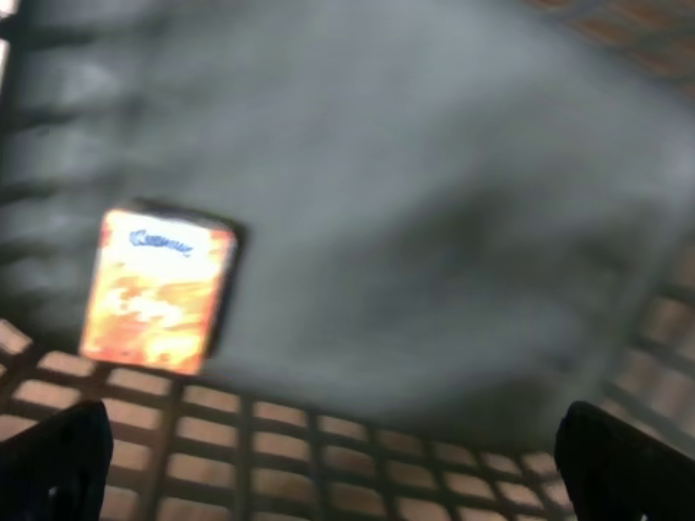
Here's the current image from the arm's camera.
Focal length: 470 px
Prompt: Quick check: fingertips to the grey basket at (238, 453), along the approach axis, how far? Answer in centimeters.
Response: I'd say 8.0 cm.

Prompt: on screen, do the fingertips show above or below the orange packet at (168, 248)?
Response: In the 2D image, the fingertips are below the orange packet at (168, 248).

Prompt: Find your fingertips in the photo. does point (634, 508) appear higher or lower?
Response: In the photo, point (634, 508) appears lower than the fingertips.

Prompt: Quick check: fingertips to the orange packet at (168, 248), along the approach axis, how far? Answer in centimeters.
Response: I'd say 11.9 cm.

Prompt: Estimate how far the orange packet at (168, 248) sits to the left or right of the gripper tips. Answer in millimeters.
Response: It comes to 71 mm left.

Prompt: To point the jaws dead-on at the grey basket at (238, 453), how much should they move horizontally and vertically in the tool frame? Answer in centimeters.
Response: It's 4.1 cm left and 9.8 cm down.

